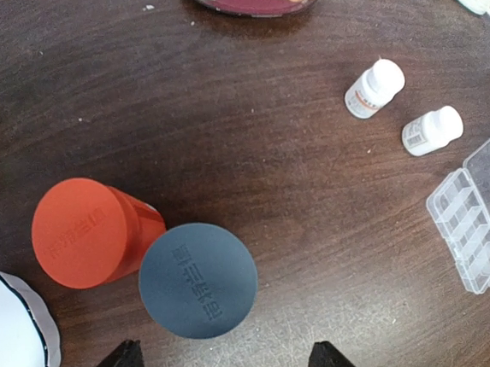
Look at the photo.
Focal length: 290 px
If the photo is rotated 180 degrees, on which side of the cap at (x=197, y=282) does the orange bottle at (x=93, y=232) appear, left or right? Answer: Right.
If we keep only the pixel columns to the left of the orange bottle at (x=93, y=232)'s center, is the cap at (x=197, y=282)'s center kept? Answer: No.
